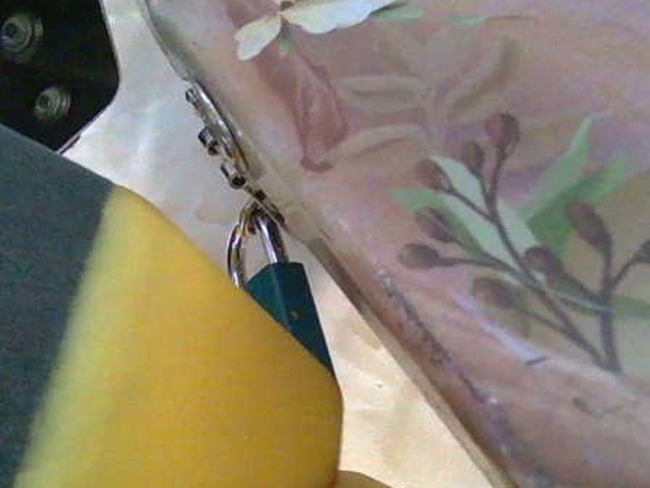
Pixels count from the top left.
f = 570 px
Question: What is the depth value of the padlock seen at 288,307? Give it in cm.
Answer: 9.5

Question: Guess how far point 283,427 is from the lens. Give it in cm.
Answer: 6.2

Question: how far away is point 135,26 from the camera in this shot
Give it in cm.
Answer: 29.1

Question: Report the depth value at point 421,190. Give it in cm.
Answer: 5.9

